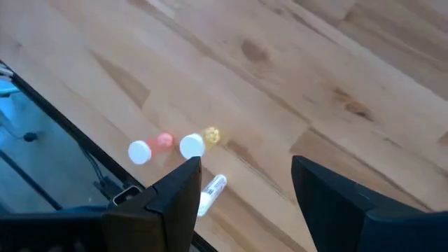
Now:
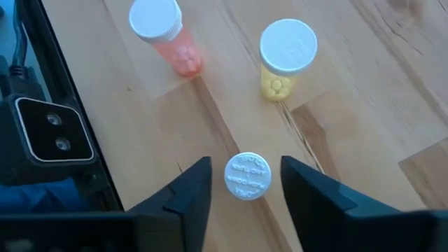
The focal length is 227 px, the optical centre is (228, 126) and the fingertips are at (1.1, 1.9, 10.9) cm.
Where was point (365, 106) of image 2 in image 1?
[260, 127]
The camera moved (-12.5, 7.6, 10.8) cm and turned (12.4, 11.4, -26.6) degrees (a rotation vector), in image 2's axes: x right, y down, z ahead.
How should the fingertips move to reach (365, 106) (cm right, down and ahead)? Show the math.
Match in image 1: (260, 127)
Lens distortion: small
With the camera's turn undone = (260, 127) rotated by (-12.4, -11.4, 26.6) degrees = (201, 179)
Shift in x = 201 - 365 = -164 px
Pixels from centre = 201 - 228 = -27 px
Depth = (focal length * move right - pixels from centre * move ahead) / shift = (227 * (-12.5) - (-27) * 10.8) / (-164) = (-2837.5 - (-291.6)) / (-164) = -2545.9 / (-164) = 15.5 cm
Right of the camera = (x - centre x) * depth / focal length = (365 - 228) * 15.5 / 227 = 9.4 cm
Down from the camera = (y - centre y) * depth / focal length = (106 - 126) * 15.5 / 227 = -1.4 cm
From the fingertips = (right, down, depth) - fingertips = (9.4, -1.4, 15.5) - (1.1, 1.9, 10.9) = (8.3, -3.3, 4.6) cm
Would the fingertips close on that exact spot? no
